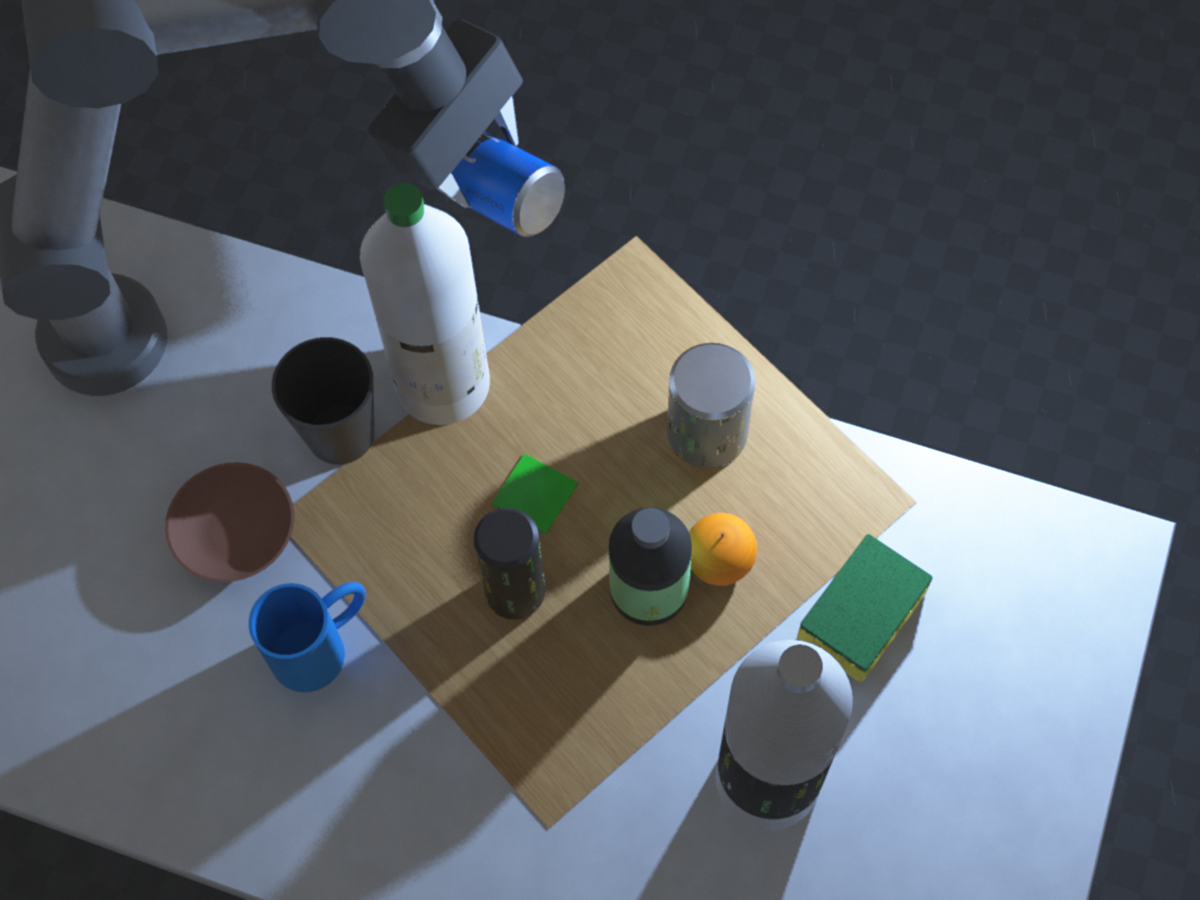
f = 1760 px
The distance between the lens and the bowl seen at (229, 522) is 157cm.
For the spot at (781, 365) versus the spot at (14, 582), the deeper object is the spot at (781, 365).
The distance between the camera and the cup seen at (327, 397) comes out to 161cm.
The cup seen at (327, 397) lies at a distance from the spot at (781, 365) of about 87cm.
The straight-line distance between the bowl seen at (229, 522) and the spot at (288, 573) is 7cm.
